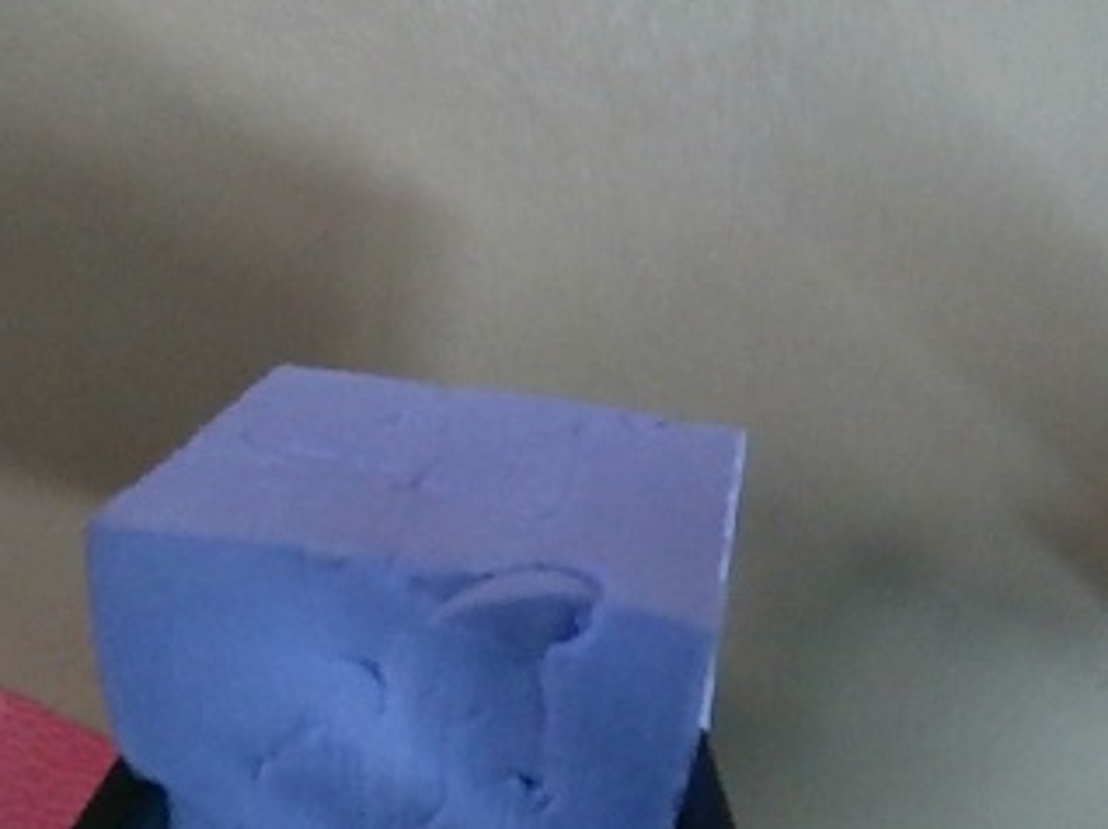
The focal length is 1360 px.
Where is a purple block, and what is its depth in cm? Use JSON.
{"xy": [405, 621], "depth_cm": 12.4}
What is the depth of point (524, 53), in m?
0.231
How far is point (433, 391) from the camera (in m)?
0.169
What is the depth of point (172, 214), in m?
0.229
